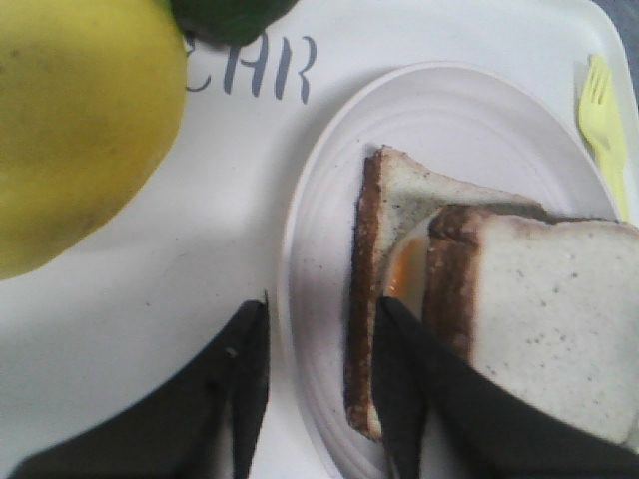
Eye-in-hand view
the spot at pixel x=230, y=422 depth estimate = 0.08 m
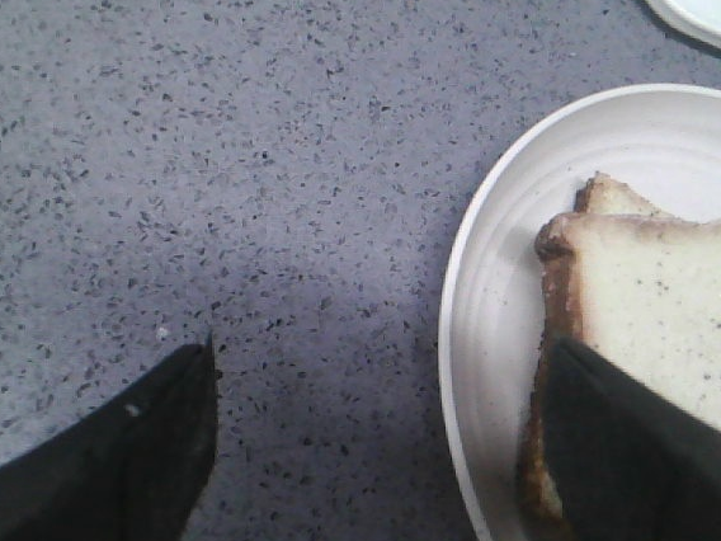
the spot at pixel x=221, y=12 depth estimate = 0.21 m
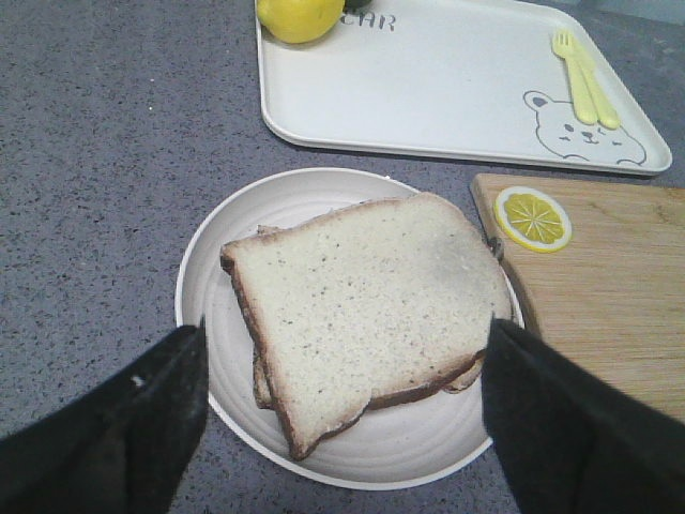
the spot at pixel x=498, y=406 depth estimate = 0.10 m
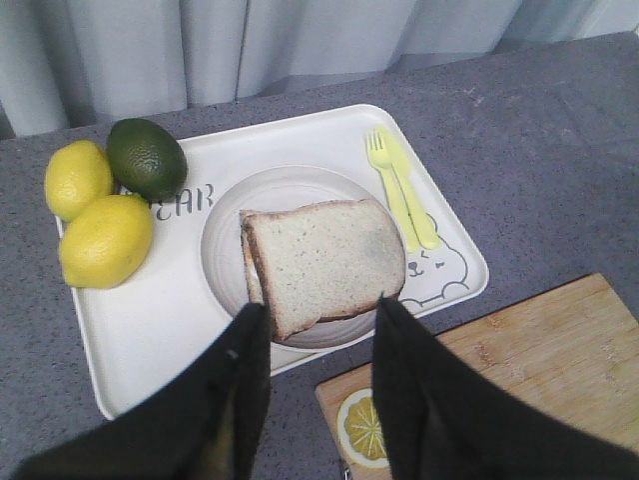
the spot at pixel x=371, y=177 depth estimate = 0.55 m
